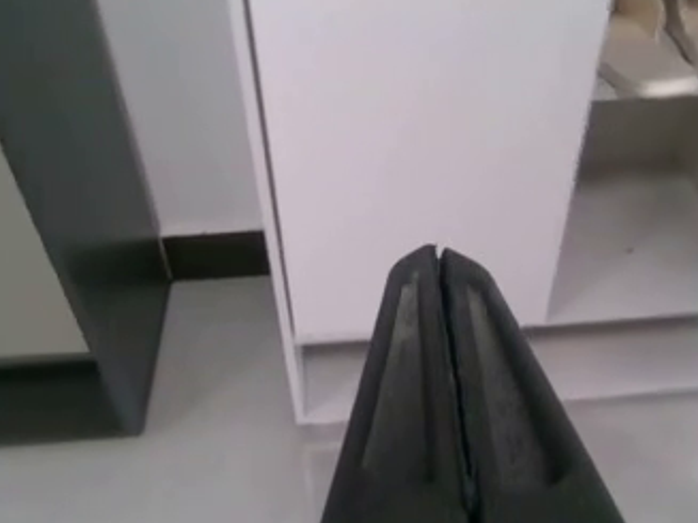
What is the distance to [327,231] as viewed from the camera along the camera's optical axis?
577 mm

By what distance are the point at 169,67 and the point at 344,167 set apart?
32.3 cm

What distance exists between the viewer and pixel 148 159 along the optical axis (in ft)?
2.741

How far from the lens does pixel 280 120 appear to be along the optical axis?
51.2cm

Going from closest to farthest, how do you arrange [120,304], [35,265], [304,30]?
1. [304,30]
2. [35,265]
3. [120,304]

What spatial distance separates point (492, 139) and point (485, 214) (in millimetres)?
69

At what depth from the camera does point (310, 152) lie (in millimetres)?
529

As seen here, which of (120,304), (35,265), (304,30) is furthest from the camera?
(120,304)

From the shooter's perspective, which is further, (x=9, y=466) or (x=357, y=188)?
(x=9, y=466)

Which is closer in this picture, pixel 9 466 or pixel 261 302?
pixel 9 466

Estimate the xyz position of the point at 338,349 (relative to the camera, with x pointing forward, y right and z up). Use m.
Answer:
(0.793, -0.012, -0.101)

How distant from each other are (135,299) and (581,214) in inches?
19.87

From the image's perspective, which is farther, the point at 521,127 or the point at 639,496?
the point at 639,496

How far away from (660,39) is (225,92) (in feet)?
1.471

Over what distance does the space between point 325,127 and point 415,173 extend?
80mm

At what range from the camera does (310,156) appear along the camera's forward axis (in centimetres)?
53.2

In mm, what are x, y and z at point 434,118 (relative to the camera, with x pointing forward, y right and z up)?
(515, 63, 104)

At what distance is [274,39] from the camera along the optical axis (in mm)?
474

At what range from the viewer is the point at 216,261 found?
92.0cm

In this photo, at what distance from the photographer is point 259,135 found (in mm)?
519

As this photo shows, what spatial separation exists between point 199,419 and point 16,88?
390mm

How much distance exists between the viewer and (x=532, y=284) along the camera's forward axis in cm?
62.4

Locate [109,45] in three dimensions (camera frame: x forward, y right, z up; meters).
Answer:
(0.748, -0.247, 0.223)
